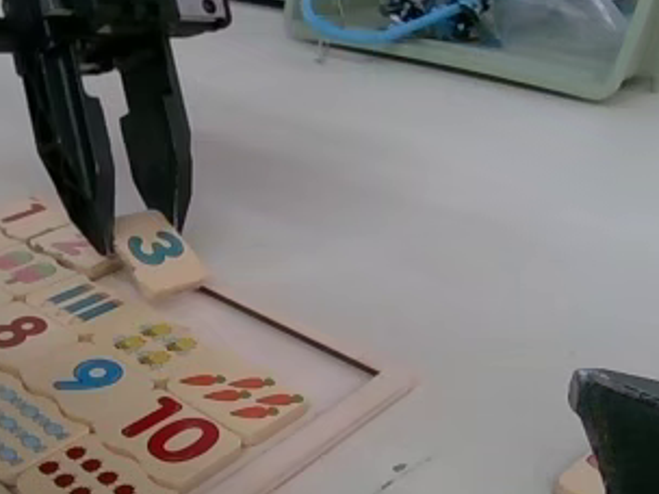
### The spot at (146, 44) — depth?
It's about 303 millimeters away.

### Estimate the distance from the camera to the spot at (50, 14).
Somewhere near 270 millimeters.

### How far would I have to move to get from the spot at (239, 347) to the spot at (521, 451) in a straight line?
91 millimeters

### If I'm looking through this camera, how far away is the spot at (634, 460)?
I'd say 93 millimeters.

### I want to know how far the spot at (239, 347) is from the camera.
273 millimeters, roughly.

### Looking at this photo, is the spot at (543, 367) farther from the camera than the spot at (521, 451)?
yes

